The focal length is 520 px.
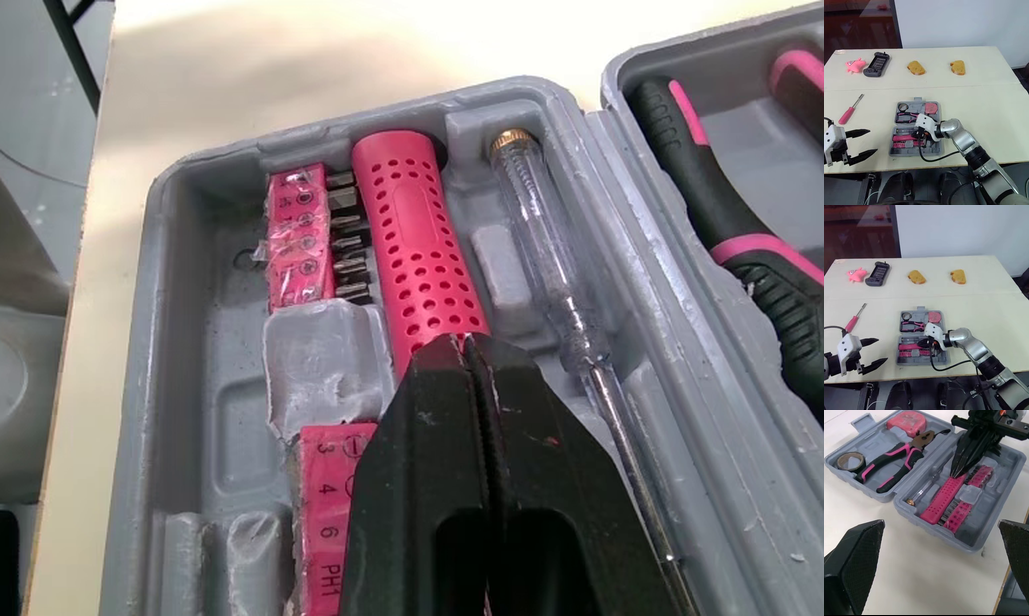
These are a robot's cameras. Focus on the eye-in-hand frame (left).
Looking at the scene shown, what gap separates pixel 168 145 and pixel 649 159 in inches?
6.10

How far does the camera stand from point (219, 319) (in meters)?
0.139

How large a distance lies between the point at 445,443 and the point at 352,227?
0.294 ft

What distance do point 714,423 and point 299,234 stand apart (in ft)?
0.336

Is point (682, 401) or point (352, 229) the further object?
point (352, 229)

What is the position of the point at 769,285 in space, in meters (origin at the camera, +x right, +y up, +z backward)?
(0.075, 0.005, -0.107)

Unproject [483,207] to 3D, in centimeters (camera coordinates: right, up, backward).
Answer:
(1.9, 2.7, -14.1)

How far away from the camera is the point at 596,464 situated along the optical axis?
0.207 ft

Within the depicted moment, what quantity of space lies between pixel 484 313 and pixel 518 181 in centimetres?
3.8

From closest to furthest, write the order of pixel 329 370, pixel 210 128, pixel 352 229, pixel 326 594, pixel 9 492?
pixel 326 594 < pixel 329 370 < pixel 352 229 < pixel 210 128 < pixel 9 492

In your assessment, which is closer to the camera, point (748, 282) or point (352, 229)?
point (748, 282)

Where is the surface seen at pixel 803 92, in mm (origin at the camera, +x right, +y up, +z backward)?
(103, 57, -135)

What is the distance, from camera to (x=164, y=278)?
0.132 metres

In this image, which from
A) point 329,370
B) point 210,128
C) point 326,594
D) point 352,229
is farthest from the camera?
point 210,128

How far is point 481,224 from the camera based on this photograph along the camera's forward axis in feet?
0.455

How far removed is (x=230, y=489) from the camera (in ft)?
0.374

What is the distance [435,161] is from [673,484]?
0.097 m

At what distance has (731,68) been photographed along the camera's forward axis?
14.4cm

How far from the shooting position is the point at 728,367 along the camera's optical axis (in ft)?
0.331

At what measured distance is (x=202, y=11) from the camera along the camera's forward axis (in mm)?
219

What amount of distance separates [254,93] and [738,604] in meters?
0.196

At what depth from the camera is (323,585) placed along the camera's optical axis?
93 mm

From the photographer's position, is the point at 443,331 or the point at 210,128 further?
the point at 210,128
